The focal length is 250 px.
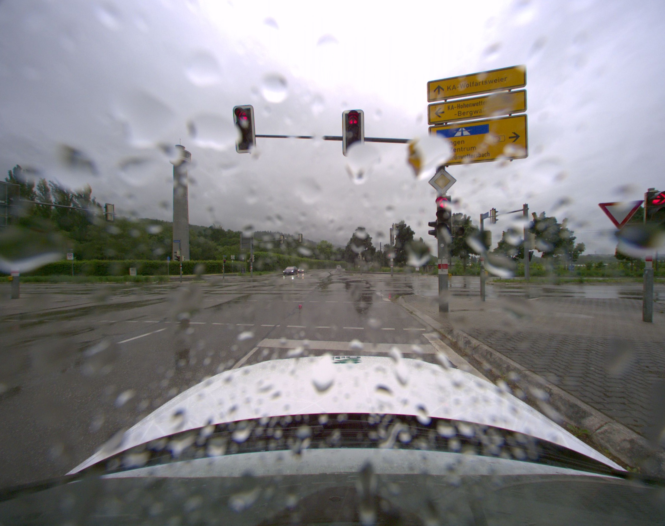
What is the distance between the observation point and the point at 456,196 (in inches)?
298

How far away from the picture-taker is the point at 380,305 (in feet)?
29.4

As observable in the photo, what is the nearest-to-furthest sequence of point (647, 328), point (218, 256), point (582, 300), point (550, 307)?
point (647, 328)
point (550, 307)
point (582, 300)
point (218, 256)

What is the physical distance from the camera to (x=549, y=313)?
7265 mm

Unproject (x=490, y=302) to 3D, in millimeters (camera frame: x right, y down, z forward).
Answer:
(5788, 1515, 9414)

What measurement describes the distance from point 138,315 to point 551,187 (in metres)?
13.2

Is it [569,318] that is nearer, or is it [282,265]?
[569,318]

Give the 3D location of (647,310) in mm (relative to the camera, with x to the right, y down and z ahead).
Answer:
(9535, 1484, 7632)

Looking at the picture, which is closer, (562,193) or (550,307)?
(562,193)

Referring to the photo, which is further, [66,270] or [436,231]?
[66,270]

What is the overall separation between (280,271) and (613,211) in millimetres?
47050

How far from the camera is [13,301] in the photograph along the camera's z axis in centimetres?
1183

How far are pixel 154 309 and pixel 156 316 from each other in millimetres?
1783

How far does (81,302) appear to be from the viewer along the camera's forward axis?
1149 cm

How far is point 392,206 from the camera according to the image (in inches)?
319

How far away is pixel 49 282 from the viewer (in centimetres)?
2730

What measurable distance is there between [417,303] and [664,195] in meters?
6.62

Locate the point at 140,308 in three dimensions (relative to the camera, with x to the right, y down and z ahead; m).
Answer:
(-7.31, 1.73, 9.28)

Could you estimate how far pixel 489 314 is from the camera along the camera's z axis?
709 centimetres

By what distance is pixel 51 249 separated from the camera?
73633 millimetres

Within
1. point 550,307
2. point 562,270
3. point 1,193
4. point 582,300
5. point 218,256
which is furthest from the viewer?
point 218,256

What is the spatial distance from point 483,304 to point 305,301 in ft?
22.0

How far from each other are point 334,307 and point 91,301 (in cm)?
1185
